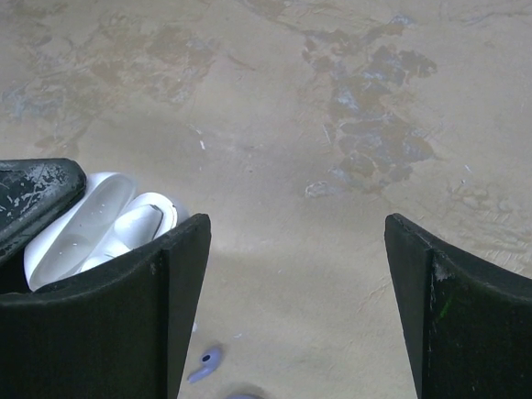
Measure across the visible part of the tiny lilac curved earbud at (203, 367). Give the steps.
Real size ≈ 3.3 cm
Edges: (189, 382), (220, 350)
Size in the image = √((220 - 189)² + (382 - 350)²) = 45 px
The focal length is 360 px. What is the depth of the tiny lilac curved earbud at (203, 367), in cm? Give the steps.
Depth = focal length × real size / size in the image = 360 × 3.3 / 45 = 26.4 cm
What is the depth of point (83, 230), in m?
0.12
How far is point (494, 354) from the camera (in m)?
0.07
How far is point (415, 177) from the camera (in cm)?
30.7
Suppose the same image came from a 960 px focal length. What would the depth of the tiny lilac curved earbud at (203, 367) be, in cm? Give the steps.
Depth = focal length × real size / size in the image = 960 × 3.3 / 45 = 70.4 cm
